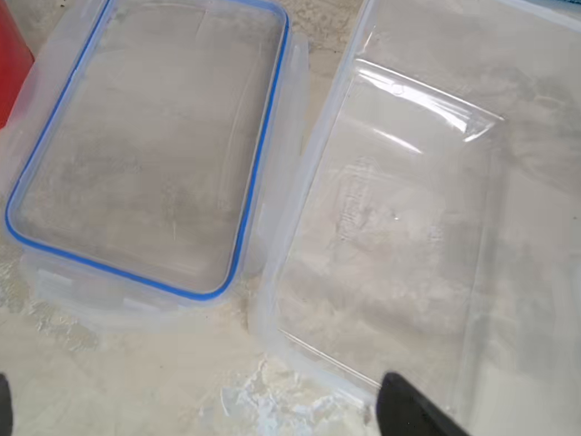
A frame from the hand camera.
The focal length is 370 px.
Is pixel x=169, y=252 further back in the scene than pixel x=374, y=98? Answer: Nope.
Q: distance between pixel x=128, y=196 and pixel x=510, y=91? A rough figure will do. Answer: 30 cm.
Locate a shallow box with one point. Answer: x=460, y=200
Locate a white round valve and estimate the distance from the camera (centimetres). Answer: I can't answer that: there isn't a white round valve in the photo.
Give a pixel on a blue-rimmed lid, and its distance along the optical axis in centimetres. Answer: x=153, y=130, 25 cm
